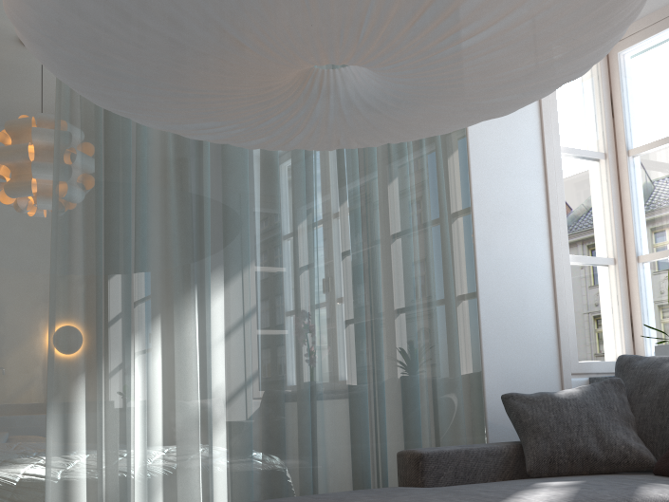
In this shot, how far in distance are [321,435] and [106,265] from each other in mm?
1009

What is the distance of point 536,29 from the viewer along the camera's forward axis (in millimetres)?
1776

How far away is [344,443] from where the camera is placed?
317 centimetres

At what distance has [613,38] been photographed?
6.51ft

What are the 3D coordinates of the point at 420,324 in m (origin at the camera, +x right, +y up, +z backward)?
(0.36, -0.30, -3.45)

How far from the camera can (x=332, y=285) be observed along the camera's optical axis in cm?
327

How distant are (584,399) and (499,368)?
0.52 metres

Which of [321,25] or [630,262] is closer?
[321,25]

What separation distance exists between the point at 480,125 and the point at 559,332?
3.29 ft

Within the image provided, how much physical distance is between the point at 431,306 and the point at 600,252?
37929 millimetres

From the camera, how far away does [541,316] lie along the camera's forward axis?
12.5ft

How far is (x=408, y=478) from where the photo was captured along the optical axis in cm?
294

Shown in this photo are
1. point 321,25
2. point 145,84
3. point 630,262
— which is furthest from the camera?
point 630,262

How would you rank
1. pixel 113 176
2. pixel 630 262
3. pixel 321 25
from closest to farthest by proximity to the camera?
pixel 321 25
pixel 113 176
pixel 630 262

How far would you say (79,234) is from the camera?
2.81 meters

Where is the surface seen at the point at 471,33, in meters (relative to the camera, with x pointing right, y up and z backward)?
(0.28, 0.44, -1.73)

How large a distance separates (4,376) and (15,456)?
0.25 m

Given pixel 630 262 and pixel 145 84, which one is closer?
pixel 145 84

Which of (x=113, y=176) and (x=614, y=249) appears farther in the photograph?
(x=614, y=249)

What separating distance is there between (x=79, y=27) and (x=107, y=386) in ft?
4.56

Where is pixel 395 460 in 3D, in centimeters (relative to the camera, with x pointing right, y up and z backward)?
(24, -83, -327)

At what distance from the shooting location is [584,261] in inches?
158

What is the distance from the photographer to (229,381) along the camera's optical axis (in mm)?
2977
